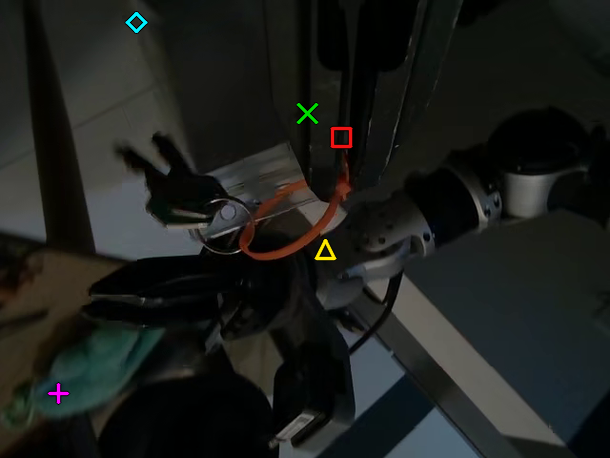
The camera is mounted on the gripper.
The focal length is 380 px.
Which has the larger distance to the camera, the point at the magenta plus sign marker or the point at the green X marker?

the point at the magenta plus sign marker

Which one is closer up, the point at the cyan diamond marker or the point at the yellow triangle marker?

the point at the yellow triangle marker

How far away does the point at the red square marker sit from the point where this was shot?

77 mm

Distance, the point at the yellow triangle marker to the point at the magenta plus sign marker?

217 mm

